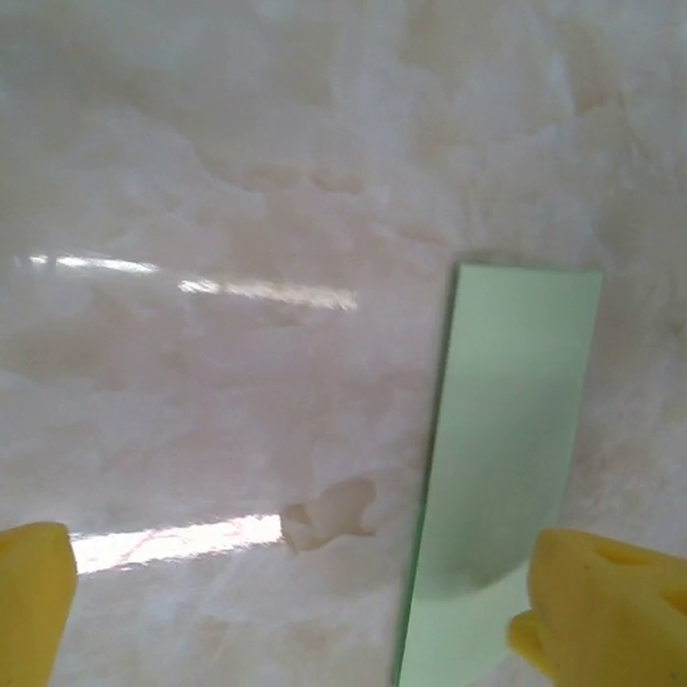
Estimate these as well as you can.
Q: Give the horizontal offset in the image from the fingertips to the green sheet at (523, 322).
A: 92 millimetres to the right, roughly.
Q: How far to go forward till I'm level with the green sheet?
A: Approximately 146 millimetres.
